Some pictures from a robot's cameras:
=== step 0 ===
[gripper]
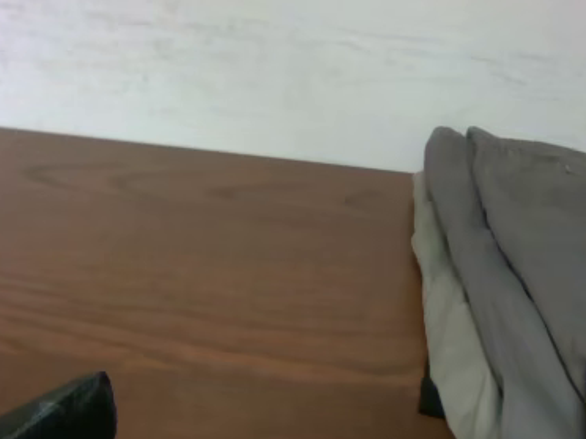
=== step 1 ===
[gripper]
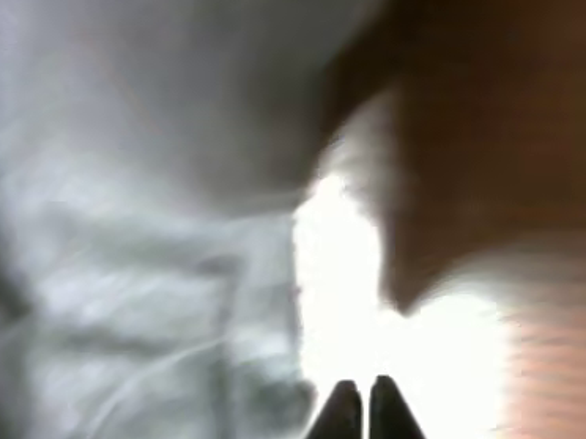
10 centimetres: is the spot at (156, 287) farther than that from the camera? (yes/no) Yes
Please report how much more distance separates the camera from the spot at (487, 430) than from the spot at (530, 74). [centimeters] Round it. ~3 centimetres
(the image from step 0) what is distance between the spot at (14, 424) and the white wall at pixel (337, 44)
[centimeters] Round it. ~54 centimetres
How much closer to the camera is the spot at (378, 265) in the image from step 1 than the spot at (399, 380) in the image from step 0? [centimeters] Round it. 22 centimetres
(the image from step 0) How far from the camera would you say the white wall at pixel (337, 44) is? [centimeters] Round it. ~56 centimetres
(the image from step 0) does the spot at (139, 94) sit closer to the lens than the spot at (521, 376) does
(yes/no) No
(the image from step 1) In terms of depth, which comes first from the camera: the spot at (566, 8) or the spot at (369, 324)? The spot at (566, 8)
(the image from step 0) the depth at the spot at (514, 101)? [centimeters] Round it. ~55 centimetres
